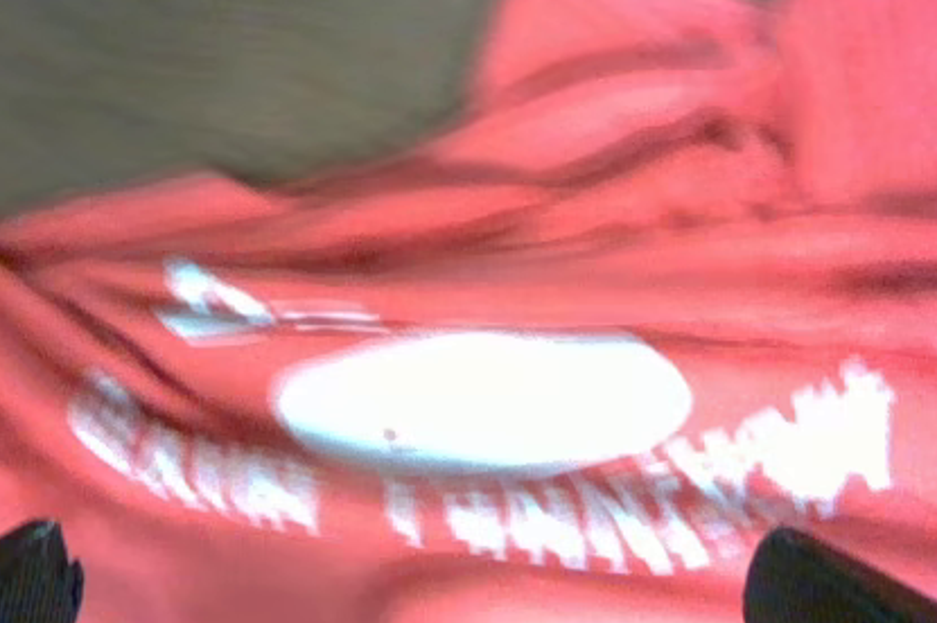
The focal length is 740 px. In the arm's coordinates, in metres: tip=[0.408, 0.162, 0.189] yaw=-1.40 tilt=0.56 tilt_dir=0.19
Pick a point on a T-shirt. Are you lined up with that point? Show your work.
T-shirt: pixel (418, 405)
Where the gripper would land: (416, 449)
Gap right in the image ≈ 0.000 m
Gap up in the image ≈ 0.016 m
Image right, in the arm's axes = (cos(yaw), sin(yaw)) = (cos(-1.40), sin(-1.40)) = (0.170, -0.985)
Image up, in the arm's axes = (-sin(yaw), cos(yaw)) = (0.985, 0.170)
Move = gap right × image right + gap up × image up = 0.000 × (0.170, -0.985) + 0.016 × (0.985, 0.170) = (0.016, 0.003) m
New position = tip + move = (0.408, 0.162) + (0.016, 0.003) = (0.424, 0.165) m
Length of the move = √(0.016² + 0.003²) = 0.016 m
Lined up (within 0.02 m)? 0.016 < 0.02, so yes
